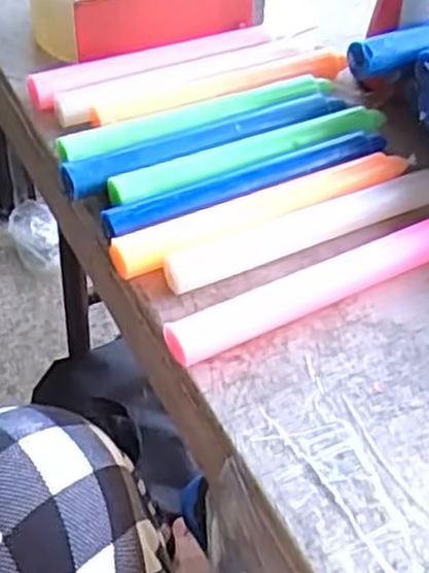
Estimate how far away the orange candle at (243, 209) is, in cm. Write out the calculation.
Edges: (112, 263), (405, 158)
Physical span ≈ 18.6 cm
Span in pixels = √((405 - 112)² + (263 - 158)²) = 311 px
Focal length ≈ 770 px
Depth = focal length × physical span / span in pixels = 770 × 18.6 / 311 = 46.1 cm
